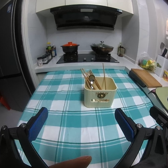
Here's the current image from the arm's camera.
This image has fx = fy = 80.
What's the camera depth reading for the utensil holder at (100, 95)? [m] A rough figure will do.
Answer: 0.36
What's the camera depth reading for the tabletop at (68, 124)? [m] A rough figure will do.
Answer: 0.33
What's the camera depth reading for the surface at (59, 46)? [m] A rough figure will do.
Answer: 1.18
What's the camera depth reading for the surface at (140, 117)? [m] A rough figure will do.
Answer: 0.33
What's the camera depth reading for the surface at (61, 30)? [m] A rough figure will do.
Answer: 1.03
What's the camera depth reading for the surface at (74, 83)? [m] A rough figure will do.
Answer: 0.61
